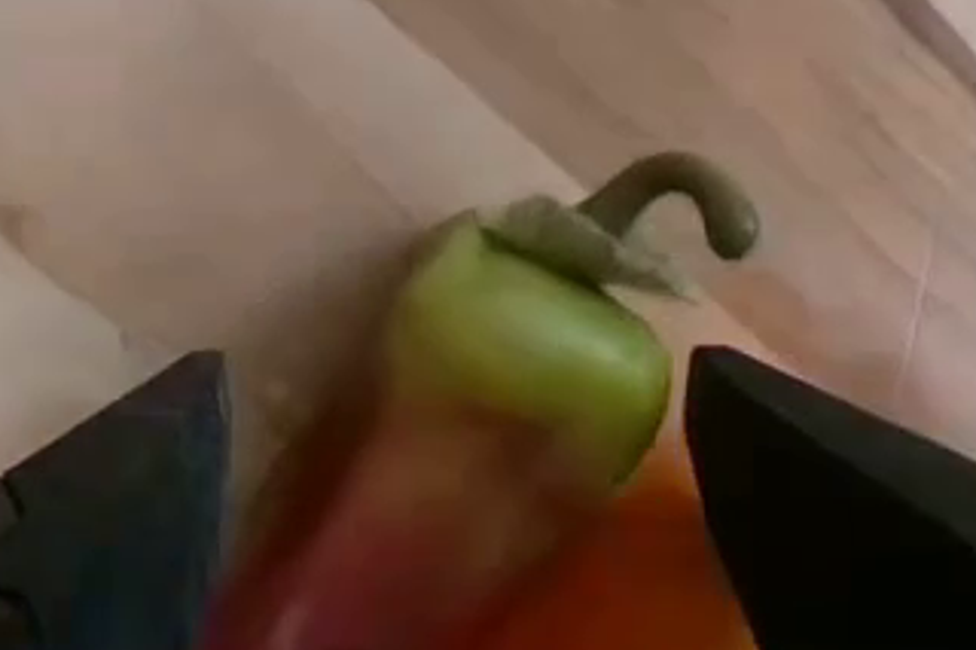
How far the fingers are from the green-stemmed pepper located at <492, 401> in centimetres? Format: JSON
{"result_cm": 0.8}

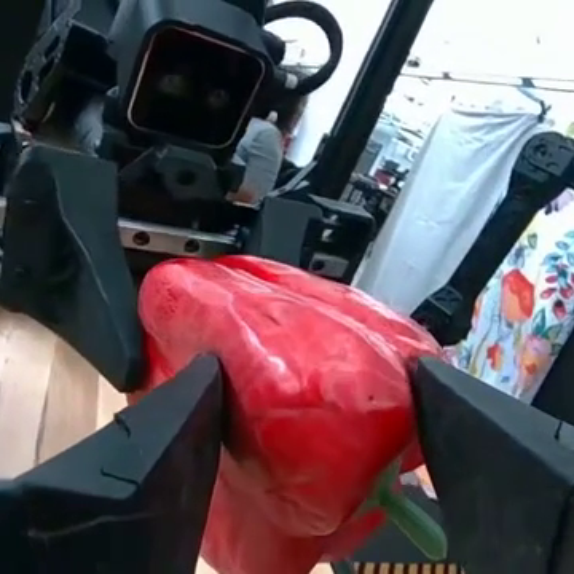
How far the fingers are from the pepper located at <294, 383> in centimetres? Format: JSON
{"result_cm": 1.8}

